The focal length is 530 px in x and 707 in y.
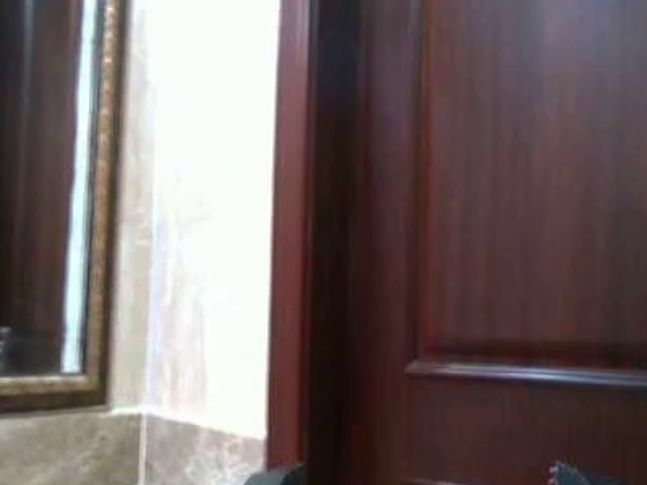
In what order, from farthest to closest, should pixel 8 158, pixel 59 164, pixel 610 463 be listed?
pixel 8 158, pixel 59 164, pixel 610 463

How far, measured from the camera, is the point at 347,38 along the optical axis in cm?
96.3

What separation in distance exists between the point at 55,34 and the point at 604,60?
5.324 ft

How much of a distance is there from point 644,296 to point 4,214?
1.905 metres

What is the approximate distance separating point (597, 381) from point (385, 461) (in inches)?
14.07

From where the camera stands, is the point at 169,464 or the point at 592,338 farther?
the point at 169,464

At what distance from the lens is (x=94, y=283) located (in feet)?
3.450

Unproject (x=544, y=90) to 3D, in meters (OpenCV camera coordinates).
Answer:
(0.318, -0.166, 0.737)

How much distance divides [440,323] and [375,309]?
0.128 meters

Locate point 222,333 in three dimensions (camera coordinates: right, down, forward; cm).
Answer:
(-18.1, 12.6, 99.8)

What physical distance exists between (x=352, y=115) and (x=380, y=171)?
9.6cm

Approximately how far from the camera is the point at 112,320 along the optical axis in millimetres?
1086

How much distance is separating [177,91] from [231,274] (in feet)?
1.180

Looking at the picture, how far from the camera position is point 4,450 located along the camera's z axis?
937 millimetres

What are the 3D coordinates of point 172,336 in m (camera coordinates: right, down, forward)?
(-0.296, 0.142, 1.099)

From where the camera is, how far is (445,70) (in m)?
0.855

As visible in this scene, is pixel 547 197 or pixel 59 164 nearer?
pixel 547 197

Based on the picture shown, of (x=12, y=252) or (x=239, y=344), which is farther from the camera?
(x=12, y=252)

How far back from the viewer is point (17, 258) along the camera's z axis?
182.0 cm

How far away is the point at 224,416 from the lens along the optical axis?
966mm

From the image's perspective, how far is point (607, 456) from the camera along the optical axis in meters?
0.622

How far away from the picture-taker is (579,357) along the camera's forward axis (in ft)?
2.165

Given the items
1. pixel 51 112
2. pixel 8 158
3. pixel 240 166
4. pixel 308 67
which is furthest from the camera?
pixel 8 158
